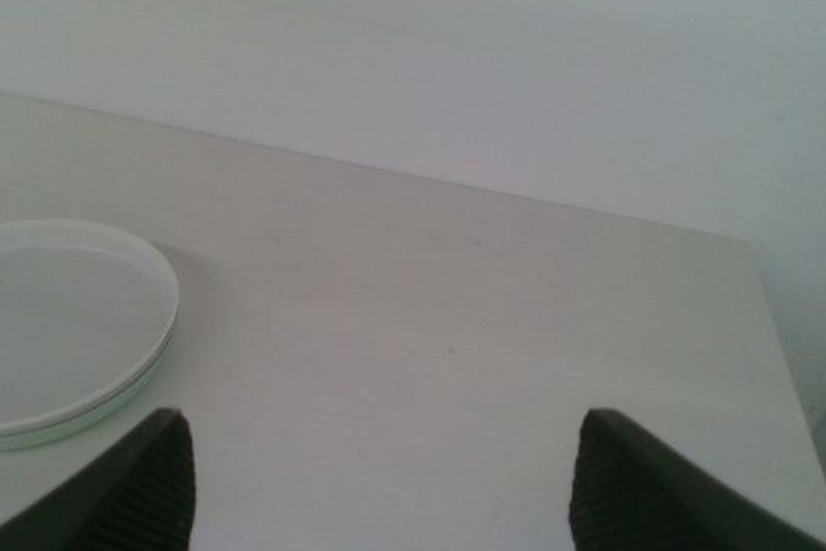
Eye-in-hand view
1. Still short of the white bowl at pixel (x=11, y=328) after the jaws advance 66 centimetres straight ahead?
no
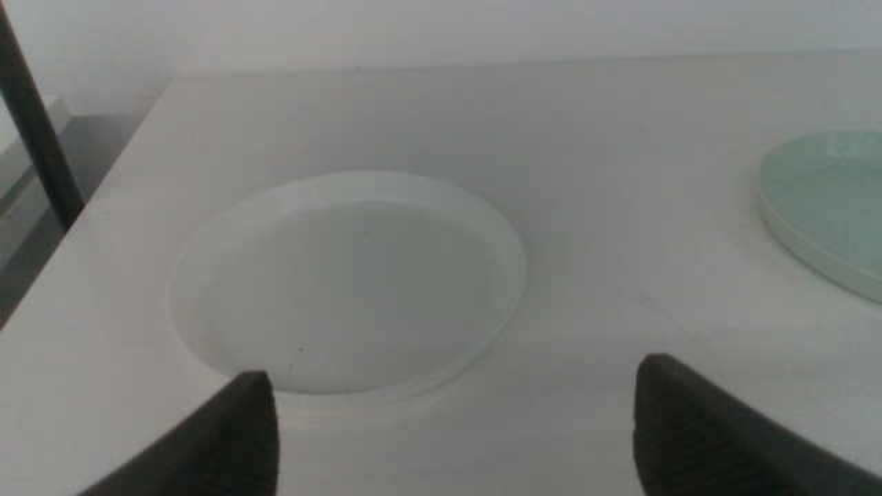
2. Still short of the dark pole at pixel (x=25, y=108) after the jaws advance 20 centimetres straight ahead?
yes
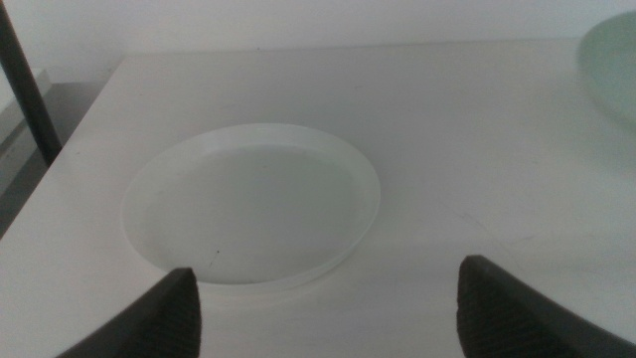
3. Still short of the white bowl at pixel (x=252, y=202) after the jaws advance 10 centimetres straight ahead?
yes
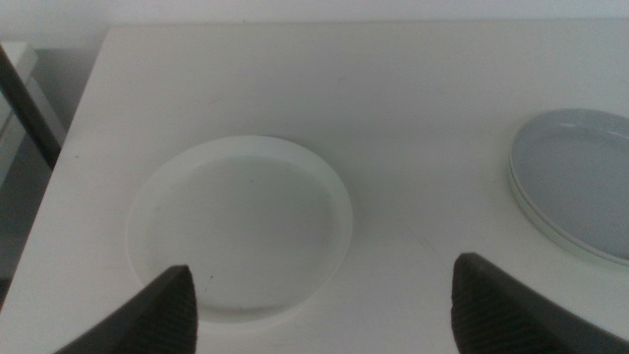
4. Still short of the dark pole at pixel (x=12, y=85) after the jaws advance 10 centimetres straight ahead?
yes
